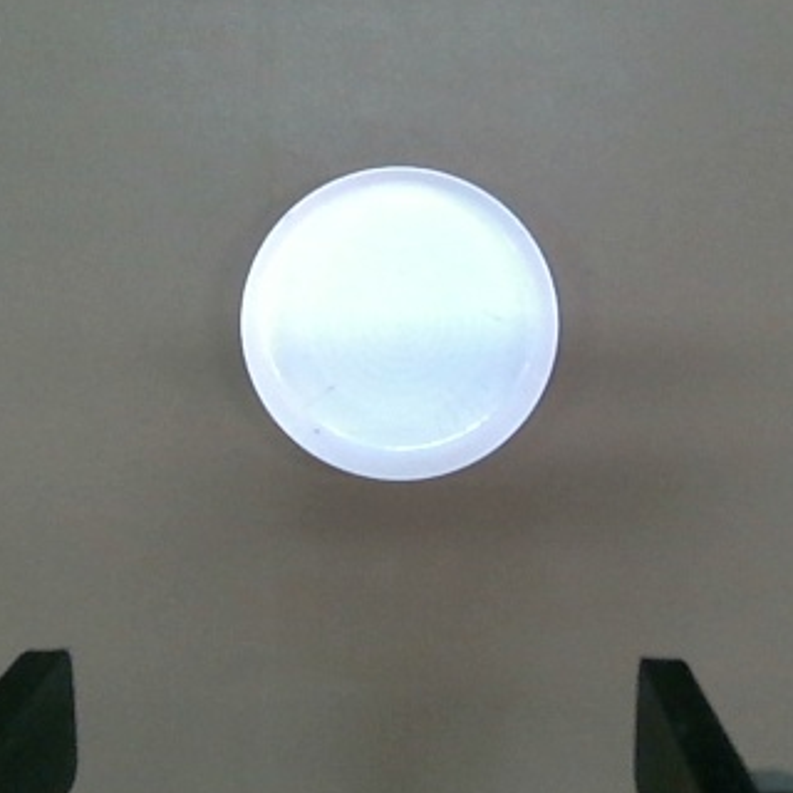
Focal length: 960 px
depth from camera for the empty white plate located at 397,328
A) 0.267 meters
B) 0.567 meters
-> B
